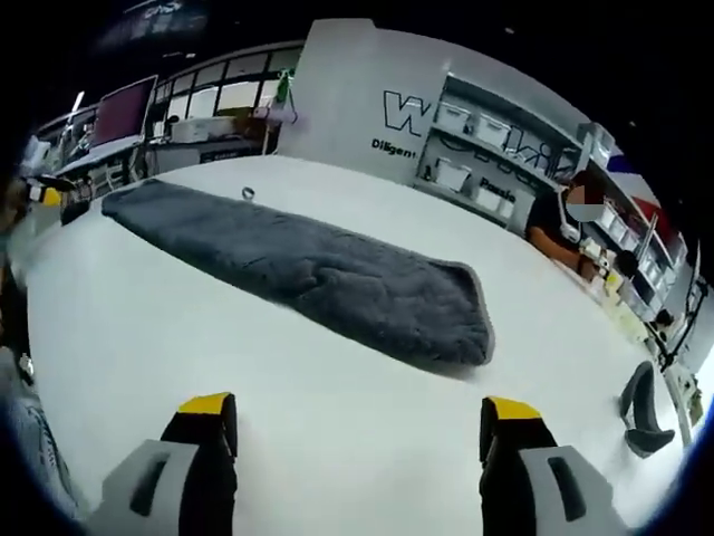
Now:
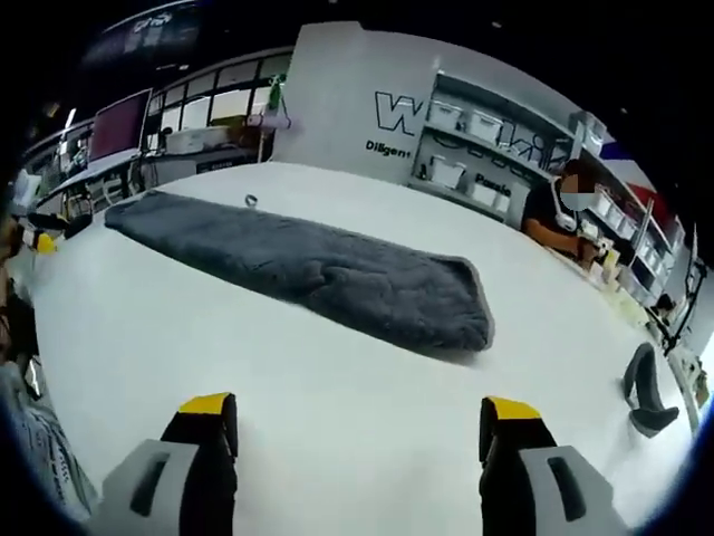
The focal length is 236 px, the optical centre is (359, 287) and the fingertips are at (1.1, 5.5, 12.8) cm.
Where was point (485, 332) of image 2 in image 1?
[484, 346]
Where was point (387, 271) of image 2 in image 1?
[382, 275]
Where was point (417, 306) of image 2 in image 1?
[414, 314]
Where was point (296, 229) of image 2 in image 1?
[291, 225]
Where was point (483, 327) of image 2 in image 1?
[482, 340]
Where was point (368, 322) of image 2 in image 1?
[361, 329]
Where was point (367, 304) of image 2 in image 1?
[361, 310]
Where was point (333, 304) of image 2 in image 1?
[323, 308]
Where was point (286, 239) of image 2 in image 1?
[280, 236]
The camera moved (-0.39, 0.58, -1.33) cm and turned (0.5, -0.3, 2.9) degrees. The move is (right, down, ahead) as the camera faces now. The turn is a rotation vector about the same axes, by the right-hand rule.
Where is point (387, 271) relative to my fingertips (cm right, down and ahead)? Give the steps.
In image 1: (382, 275)
Lens distortion: small
Without the rotation = (382, 275) rotated by (-0.5, 0.3, -2.9) degrees = (383, 276)
Disparity in y = 276 − 271 = 5 px, too small to triangulate
Depth ≈ 26.1 cm
Right of the camera = (x − centre x) × depth ÷ focal length = (387 − 359) × 26.1 ÷ 236 = 3.1 cm
Down from the camera = (y − centre y) × depth ÷ focal length = (271 − 287) × 26.1 ÷ 236 = -1.8 cm
Offset = (right, down, depth) − fingertips = (3.1, -1.8, 26.1) − (1.1, 5.5, 12.8) = (2.0, -7.3, 13.3) cm
Between the fingers? no
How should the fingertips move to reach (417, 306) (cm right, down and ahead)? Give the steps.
In image 1: (414, 314)
Lens distortion: small
Without the rotation = (414, 314) rotated by (-0.5, 0.3, -2.9) degrees = (417, 313)
Disparity in y = 313 − 306 = 7 px, too small to triangulate
Depth ≈ 22.3 cm
Right of the camera ≈ 5.7 cm
Down from the camera ≈ 1.8 cm
Offset = (right, down, depth) − fingertips = (5.7, 1.8, 22.3) − (1.1, 5.5, 12.8) = (4.6, -3.7, 9.5) cm
Between the fingers? no
